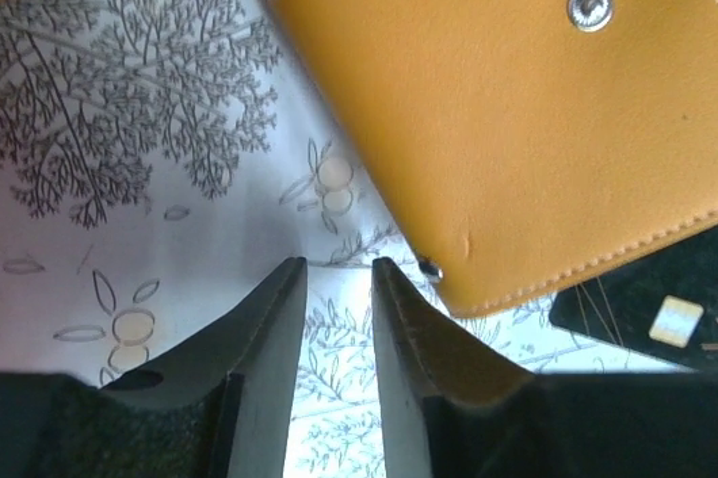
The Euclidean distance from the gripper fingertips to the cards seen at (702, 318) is 86 millimetres.
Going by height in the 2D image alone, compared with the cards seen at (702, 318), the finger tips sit higher.
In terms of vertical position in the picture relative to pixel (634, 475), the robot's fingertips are further up.
